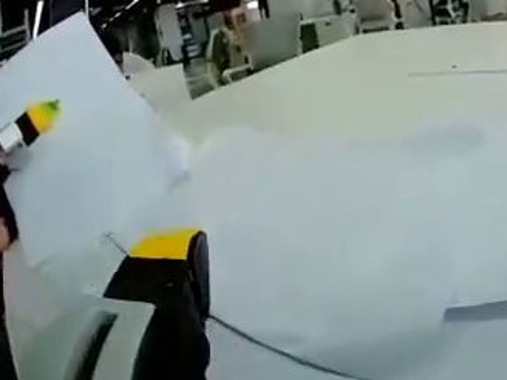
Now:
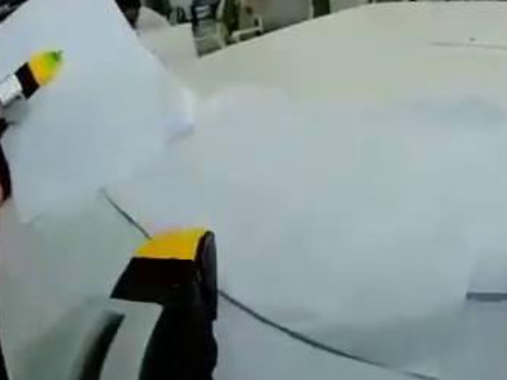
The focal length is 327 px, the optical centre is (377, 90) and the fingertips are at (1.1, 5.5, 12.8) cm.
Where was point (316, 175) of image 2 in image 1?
[306, 210]
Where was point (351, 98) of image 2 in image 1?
[339, 134]
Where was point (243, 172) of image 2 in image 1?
[237, 211]
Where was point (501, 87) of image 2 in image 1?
[484, 111]
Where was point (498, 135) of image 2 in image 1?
[481, 159]
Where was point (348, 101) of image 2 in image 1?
[336, 137]
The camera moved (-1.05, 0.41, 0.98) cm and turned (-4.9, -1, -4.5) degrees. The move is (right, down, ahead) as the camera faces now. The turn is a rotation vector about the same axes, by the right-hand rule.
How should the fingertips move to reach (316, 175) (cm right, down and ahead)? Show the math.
Same point in image 1: (306, 210)
Lens distortion: too large to triangulate
Depth ~ 19.4 cm
Right of the camera ~ -3.8 cm
Down from the camera ~ 5.2 cm
Offset = (right, down, depth) - fingertips = (-3.8, 5.2, 19.4) - (1.1, 5.5, 12.8) = (-4.9, -0.3, 6.6) cm
Would the fingertips close on that exact spot? no
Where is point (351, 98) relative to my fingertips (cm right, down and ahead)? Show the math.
Same point in image 1: (339, 134)
Lens distortion: small
Corrected for the turn = (339, 134) rotated by (4.9, 1, 4.5) degrees = (343, 103)
Parallax in x = 343 - 351 = -8 px, too small to triangulate
Depth ~ 31.3 cm
Right of the camera = (x - centre x) * depth / focal length = (351 - 377) * 31.3 / 327 = -2.5 cm
Down from the camera = (y - centre y) * depth / focal length = (98 - 90) * 31.3 / 327 = 0.8 cm
Offset = (right, down, depth) - fingertips = (-2.5, 0.8, 31.3) - (1.1, 5.5, 12.8) = (-3.6, -4.7, 18.5) cm
Would the fingertips close on that exact spot? no
